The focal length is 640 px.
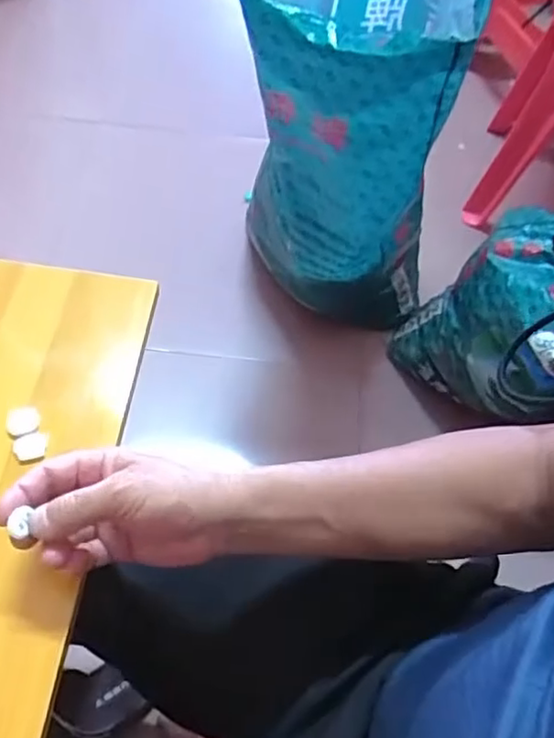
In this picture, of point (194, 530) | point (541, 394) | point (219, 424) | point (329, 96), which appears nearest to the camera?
point (194, 530)

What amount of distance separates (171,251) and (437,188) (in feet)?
2.333

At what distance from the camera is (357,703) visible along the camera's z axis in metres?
0.438

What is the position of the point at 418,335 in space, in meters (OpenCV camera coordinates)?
(0.232, -0.053, 1.074)

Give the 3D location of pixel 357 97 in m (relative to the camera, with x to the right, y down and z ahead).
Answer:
(0.085, -0.289, 0.703)

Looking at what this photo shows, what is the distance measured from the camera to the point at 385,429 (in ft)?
4.063

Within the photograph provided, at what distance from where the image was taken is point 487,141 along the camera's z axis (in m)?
1.581

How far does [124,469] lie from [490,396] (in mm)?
700

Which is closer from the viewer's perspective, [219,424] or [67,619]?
[67,619]

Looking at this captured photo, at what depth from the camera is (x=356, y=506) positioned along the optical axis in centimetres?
41.2

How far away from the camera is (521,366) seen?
0.887 metres

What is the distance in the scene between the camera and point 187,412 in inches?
45.57

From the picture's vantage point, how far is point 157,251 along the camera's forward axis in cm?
177.1

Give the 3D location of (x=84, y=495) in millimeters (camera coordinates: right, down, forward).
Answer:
(-115, 76, 374)

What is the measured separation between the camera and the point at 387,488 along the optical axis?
0.416 meters

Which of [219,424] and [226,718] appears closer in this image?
[226,718]

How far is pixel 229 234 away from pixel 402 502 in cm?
138.0

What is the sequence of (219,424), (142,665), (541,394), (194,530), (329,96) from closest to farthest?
(194,530) → (142,665) → (329,96) → (541,394) → (219,424)

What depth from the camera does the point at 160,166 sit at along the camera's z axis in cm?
156.5

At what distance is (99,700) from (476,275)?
0.778m

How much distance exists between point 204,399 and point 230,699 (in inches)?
25.04

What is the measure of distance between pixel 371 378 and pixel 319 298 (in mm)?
198

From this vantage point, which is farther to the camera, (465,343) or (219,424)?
(219,424)
